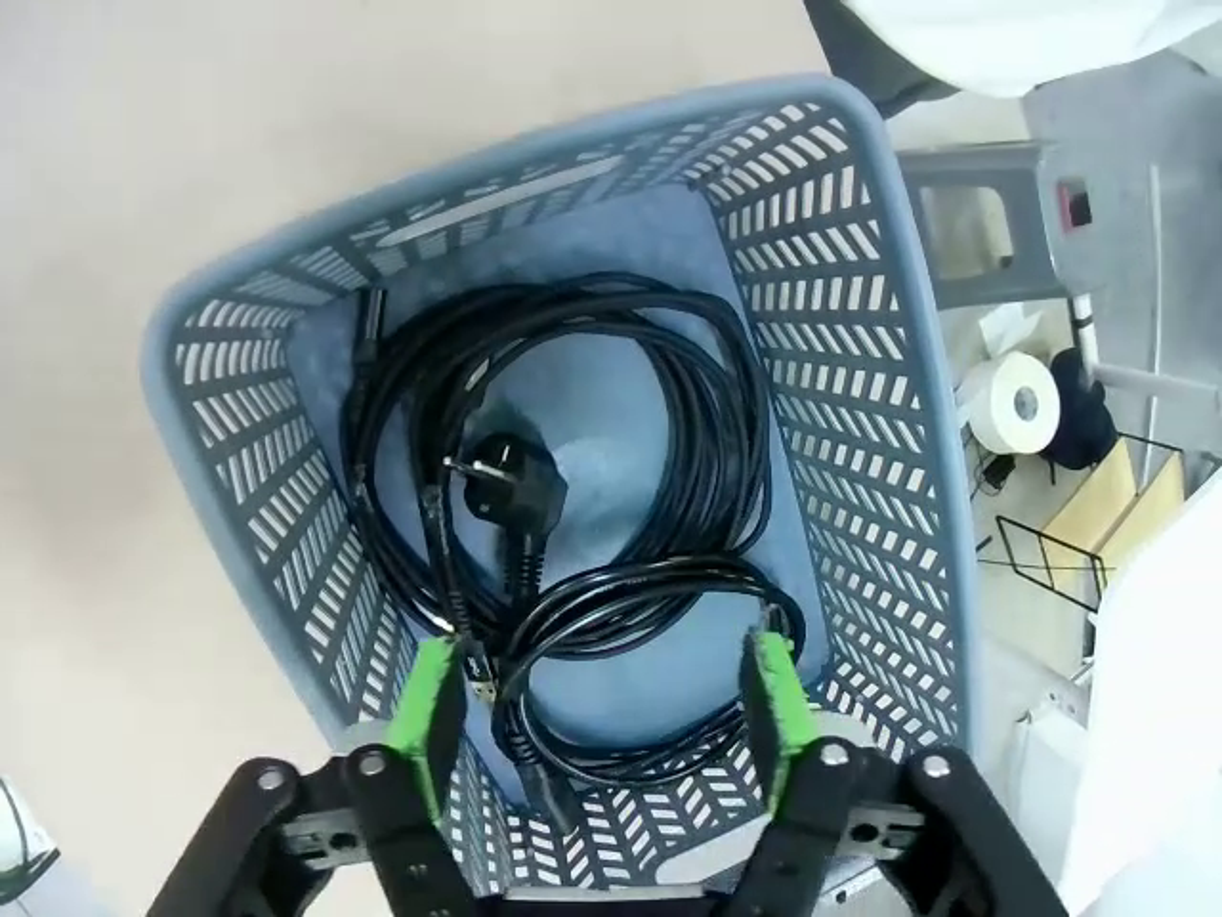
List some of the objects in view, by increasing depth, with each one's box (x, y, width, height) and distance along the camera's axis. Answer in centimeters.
1. blue plastic basket: [143, 76, 831, 816]; 22.8 cm
2. coiled black power cable: [342, 273, 462, 512]; 31.8 cm
3. gray plastic stool: [899, 141, 170, 168]; 89.2 cm
4. white paper roll: [964, 352, 96, 103]; 135.8 cm
5. black wire rack: [995, 434, 189, 223]; 141.6 cm

